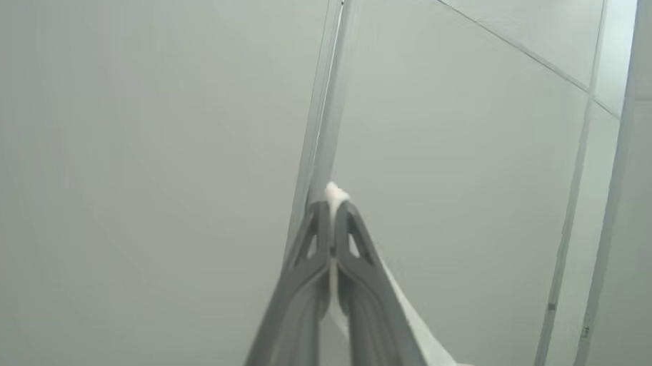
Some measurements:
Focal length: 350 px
Q1. The point at (193,28) and the point at (621,41): which one is nearer to the camera?
A1. Closer: the point at (193,28)

Q2. camera to the point at (545,31) distance pls
Measure in centimetres.
A2. Roughly 102.5 centimeters from the viewpoint.

Q3. Tell me the distance between the camera and the point at (32,209). Measure in centimetres.
A3. 47.2 centimeters from the camera.

Q4. Let me know the depth of the point at (648,123). Measure in centimetres.
A4. Somewhere near 104.5 centimeters.

Q5. please estimate depth for the point at (216,87)
Measure in centimetres.
A5. Roughly 58.8 centimeters from the viewpoint.

Q6. What's the distance to the point at (103,329) from the camera position? Measure in centimetres.
A6. Roughly 52.7 centimeters.

